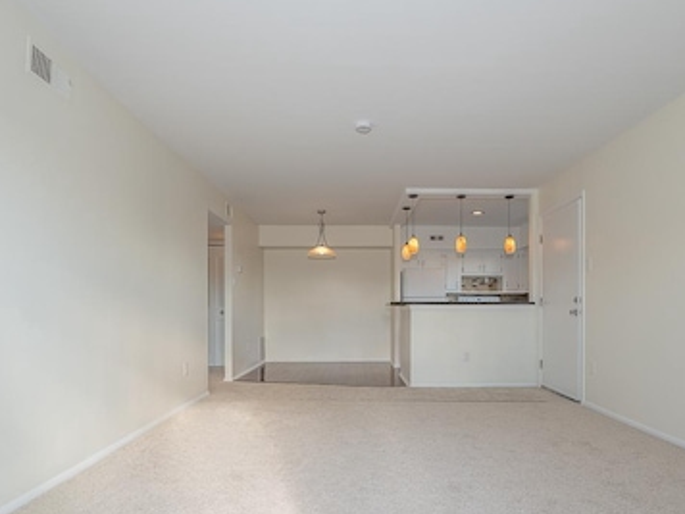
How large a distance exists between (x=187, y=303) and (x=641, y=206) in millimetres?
4042

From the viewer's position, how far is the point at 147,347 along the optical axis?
4029 millimetres

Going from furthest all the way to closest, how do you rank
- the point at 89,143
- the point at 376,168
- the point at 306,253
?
the point at 306,253
the point at 376,168
the point at 89,143

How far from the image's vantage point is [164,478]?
2.77 meters

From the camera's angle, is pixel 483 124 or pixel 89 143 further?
pixel 483 124

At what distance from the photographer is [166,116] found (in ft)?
13.1

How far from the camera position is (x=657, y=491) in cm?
237

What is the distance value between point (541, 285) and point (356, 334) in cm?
421

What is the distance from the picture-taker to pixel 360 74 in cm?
328

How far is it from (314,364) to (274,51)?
6.62 metres

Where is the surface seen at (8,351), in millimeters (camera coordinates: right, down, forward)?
(-1514, 443, 2383)

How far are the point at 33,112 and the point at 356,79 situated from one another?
1783mm

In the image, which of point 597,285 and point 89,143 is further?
point 597,285

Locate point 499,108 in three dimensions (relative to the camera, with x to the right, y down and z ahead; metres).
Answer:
(1.14, -1.04, 3.78)

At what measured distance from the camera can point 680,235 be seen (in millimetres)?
3379

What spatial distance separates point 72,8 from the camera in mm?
2694

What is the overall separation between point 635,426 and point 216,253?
717 centimetres

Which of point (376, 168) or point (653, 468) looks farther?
point (376, 168)

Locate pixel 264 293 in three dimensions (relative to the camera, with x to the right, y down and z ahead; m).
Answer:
(-1.40, 0.72, 9.47)

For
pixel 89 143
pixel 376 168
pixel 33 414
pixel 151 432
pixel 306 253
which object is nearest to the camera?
pixel 33 414

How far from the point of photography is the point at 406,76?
329 cm

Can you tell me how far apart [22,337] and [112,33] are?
1.62 m

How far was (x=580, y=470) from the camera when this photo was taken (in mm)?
2731
